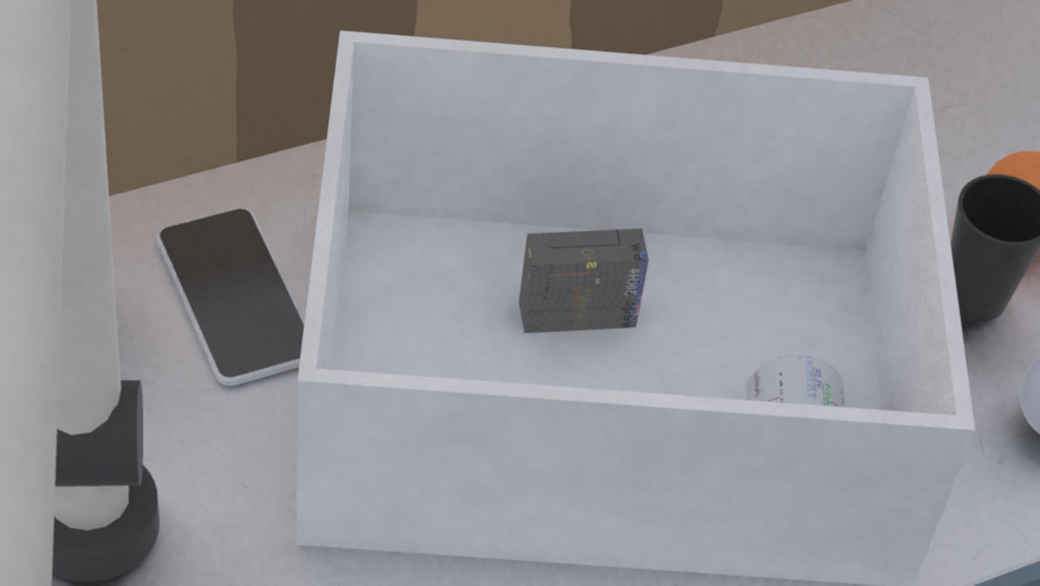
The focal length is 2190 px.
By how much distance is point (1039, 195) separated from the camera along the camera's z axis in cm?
153.6

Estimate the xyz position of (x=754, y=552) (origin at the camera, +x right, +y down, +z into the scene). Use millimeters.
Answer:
(150, 166, 1400)

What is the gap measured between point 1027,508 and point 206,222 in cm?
60.6

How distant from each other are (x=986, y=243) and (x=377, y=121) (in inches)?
16.85

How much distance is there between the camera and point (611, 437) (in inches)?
51.68

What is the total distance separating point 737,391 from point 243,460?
1.123 ft

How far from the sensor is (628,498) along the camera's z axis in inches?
53.52

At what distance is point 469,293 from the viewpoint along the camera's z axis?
1.554 meters

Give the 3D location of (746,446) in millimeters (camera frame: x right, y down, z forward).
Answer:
(136, 92, 1315)

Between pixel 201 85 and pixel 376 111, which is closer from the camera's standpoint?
pixel 376 111

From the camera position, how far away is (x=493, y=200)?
1.583 meters

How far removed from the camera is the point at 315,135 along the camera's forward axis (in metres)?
2.108

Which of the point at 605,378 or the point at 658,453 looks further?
the point at 605,378

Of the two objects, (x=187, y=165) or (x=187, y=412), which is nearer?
(x=187, y=412)

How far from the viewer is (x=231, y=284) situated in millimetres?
1535

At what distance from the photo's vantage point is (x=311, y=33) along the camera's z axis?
2004 millimetres

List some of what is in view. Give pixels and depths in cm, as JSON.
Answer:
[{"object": "phone", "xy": [234, 295], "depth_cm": 152.8}]

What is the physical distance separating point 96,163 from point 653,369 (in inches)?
18.84
